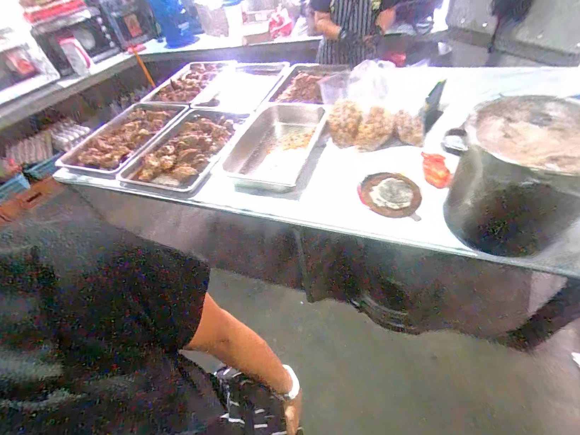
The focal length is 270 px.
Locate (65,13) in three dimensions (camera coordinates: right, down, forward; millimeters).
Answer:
(-1303, -1184, 1577)

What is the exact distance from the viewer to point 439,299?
50.78 inches

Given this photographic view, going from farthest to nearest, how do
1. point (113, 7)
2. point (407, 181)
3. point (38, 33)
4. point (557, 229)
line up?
1. point (113, 7)
2. point (38, 33)
3. point (407, 181)
4. point (557, 229)

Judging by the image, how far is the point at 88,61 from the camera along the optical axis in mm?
1983

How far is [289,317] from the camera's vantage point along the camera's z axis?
1.485 m

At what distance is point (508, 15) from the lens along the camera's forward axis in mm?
1812

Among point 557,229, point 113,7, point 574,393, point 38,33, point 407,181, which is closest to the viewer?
point 557,229

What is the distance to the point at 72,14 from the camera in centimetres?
157.6

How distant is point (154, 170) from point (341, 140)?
31.23 inches

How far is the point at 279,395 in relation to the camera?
47.9 centimetres

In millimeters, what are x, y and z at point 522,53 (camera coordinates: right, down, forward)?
(1535, -1083, 1795)

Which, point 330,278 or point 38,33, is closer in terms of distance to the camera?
point 330,278

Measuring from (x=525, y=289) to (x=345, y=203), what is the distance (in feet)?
2.719

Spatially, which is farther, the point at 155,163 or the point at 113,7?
the point at 113,7

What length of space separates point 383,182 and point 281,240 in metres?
0.644

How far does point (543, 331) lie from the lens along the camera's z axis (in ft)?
3.610

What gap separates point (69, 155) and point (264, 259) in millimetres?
1038

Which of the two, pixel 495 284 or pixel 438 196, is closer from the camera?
pixel 438 196

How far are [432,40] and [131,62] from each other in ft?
7.661

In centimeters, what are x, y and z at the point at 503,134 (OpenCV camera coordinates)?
(47.7, -18.4, 60.7)

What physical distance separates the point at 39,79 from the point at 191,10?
1172mm

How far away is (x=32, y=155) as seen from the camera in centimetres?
202.9

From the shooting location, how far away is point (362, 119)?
1.006 meters
